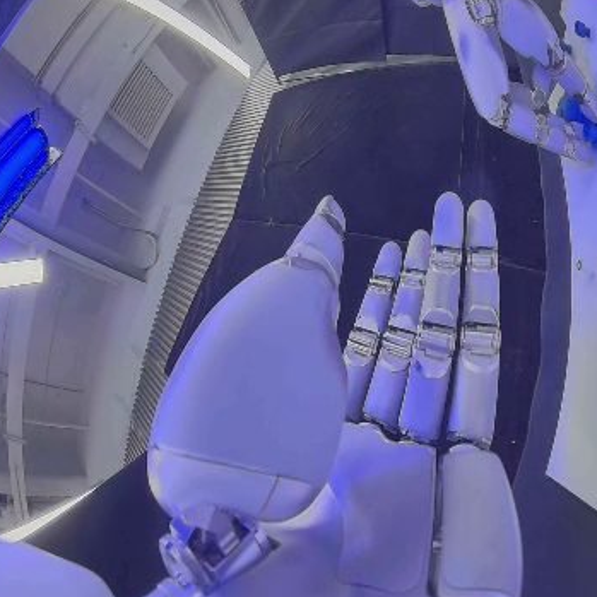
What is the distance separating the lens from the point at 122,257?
1.416 metres

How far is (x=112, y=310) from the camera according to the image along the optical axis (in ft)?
4.419

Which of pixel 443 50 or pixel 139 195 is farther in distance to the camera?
pixel 139 195

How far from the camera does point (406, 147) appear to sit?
750 millimetres

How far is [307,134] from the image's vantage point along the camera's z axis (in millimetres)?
1014

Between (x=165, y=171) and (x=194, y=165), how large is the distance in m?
0.256

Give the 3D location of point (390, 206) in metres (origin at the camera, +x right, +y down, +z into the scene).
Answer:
(0.322, -0.259, 0.742)

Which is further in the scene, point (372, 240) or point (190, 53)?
point (190, 53)

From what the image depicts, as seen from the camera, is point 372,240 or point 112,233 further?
point 112,233

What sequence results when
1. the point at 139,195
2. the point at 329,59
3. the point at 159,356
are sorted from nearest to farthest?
1. the point at 329,59
2. the point at 159,356
3. the point at 139,195

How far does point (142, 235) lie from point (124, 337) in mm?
613

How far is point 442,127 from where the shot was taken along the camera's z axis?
0.689m

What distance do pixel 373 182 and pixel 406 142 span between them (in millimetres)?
193

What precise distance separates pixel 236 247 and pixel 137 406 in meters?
1.096

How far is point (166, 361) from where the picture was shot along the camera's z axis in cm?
108.6

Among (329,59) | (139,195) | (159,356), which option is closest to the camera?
(329,59)

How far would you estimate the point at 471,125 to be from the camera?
62.9 centimetres

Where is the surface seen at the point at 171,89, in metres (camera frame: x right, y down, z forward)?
(-1.098, -1.393, 1.490)

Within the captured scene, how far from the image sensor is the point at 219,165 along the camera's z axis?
1.351 meters

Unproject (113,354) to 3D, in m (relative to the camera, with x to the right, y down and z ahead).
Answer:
(-1.301, 0.325, 1.327)

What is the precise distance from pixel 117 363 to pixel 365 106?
6.416ft

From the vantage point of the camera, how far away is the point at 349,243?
791 millimetres

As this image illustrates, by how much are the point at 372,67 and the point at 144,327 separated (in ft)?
6.100
